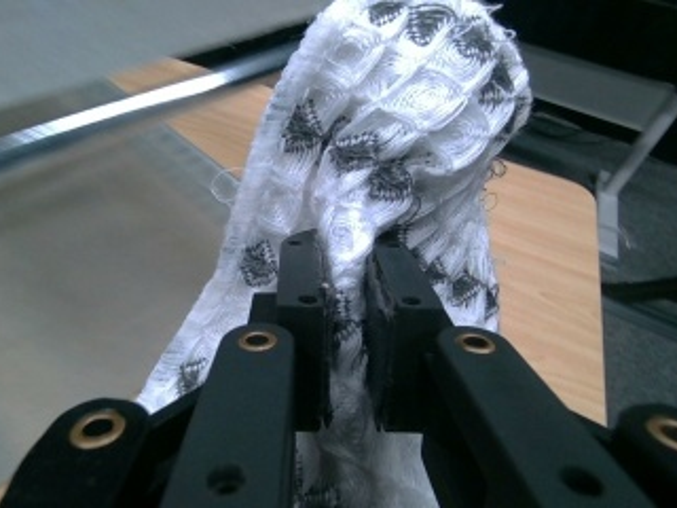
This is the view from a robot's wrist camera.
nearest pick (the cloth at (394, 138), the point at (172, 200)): The cloth at (394, 138)
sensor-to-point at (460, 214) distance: 12 centimeters
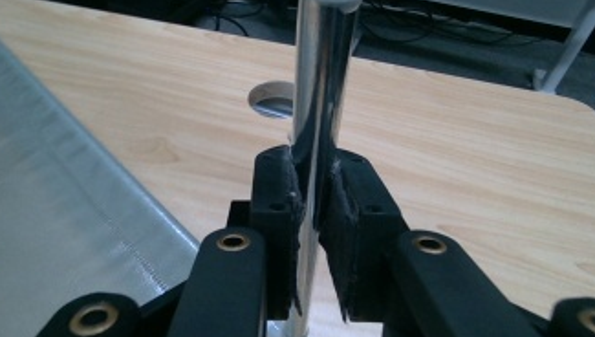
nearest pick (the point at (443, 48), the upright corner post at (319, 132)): The upright corner post at (319, 132)
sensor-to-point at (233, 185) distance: 26 centimeters
